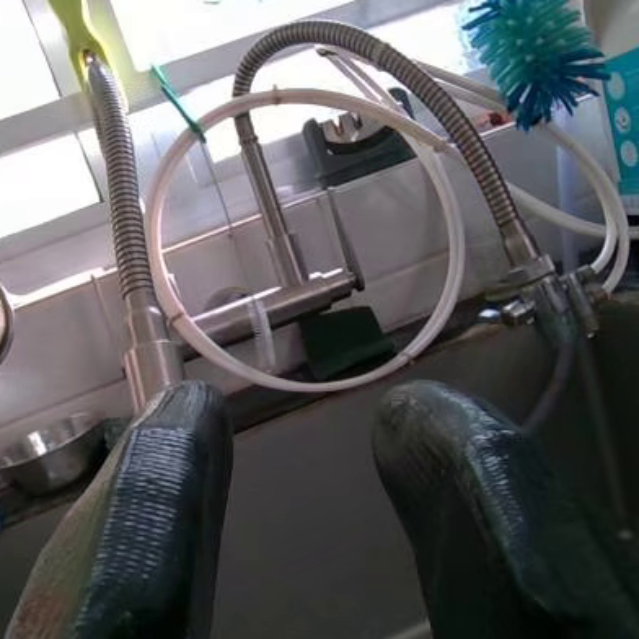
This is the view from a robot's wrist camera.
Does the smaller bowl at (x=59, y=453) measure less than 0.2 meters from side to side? Yes.
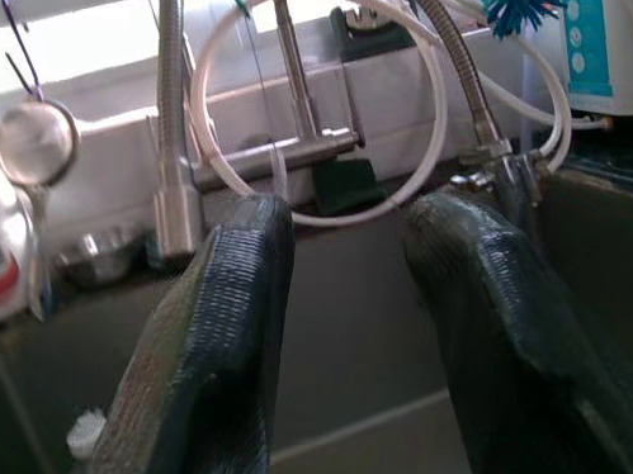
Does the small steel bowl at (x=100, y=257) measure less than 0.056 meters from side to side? No.
